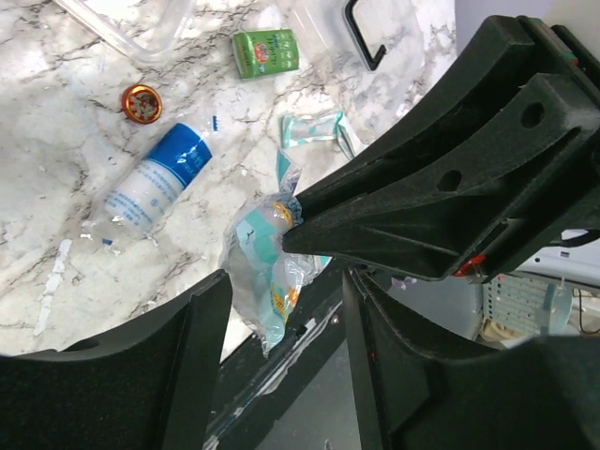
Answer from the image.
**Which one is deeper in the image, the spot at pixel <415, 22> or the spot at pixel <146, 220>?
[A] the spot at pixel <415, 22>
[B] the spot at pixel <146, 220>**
A

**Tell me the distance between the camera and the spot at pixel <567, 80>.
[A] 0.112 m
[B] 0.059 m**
A

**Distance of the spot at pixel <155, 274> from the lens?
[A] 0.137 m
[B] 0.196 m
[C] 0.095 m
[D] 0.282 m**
D

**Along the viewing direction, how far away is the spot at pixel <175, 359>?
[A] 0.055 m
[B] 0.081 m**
B

